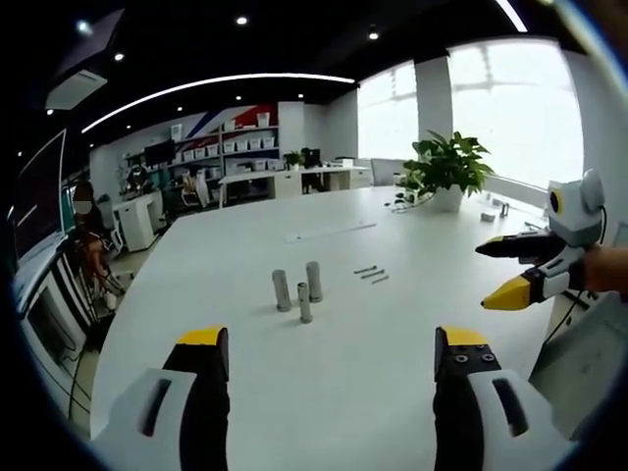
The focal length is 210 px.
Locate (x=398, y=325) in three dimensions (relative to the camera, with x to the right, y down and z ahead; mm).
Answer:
(103, 122, 264)

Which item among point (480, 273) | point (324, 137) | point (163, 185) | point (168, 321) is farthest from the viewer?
point (324, 137)

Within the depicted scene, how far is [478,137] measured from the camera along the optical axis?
1793mm

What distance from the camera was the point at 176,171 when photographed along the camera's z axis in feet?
12.842

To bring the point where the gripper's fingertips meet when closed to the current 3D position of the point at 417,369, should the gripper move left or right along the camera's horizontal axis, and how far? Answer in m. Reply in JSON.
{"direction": "right", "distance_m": 0.104}

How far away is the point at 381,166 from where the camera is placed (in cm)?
173.6

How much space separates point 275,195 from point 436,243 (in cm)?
273.4

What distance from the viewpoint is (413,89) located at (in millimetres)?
2507

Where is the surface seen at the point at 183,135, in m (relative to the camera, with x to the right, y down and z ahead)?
(-3.575, -2.564, 3.799)

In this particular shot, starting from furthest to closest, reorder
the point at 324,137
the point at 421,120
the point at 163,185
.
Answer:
1. the point at 324,137
2. the point at 163,185
3. the point at 421,120

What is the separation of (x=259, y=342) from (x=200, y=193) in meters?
4.203

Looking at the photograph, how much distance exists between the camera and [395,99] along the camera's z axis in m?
2.933

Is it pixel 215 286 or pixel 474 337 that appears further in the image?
pixel 215 286

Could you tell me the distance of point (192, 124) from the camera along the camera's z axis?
12.603ft

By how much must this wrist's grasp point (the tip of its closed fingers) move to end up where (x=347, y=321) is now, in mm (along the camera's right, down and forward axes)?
(27, 60, 164)

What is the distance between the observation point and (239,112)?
436.6cm

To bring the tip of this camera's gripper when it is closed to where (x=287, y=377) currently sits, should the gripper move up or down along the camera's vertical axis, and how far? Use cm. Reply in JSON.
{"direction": "down", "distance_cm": 9.8}

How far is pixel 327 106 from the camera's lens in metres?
5.151

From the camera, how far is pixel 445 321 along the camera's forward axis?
25.6cm

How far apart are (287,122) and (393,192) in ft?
16.054

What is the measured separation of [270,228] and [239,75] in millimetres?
3923

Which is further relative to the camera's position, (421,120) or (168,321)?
(421,120)

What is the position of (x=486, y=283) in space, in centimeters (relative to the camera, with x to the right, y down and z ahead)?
(32.6, 9.0, 32.5)

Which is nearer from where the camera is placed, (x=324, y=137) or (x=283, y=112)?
(x=283, y=112)

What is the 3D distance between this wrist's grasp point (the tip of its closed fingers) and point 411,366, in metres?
0.157

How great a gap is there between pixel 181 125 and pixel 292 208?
203.24 inches

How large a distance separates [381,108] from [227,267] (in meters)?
4.079
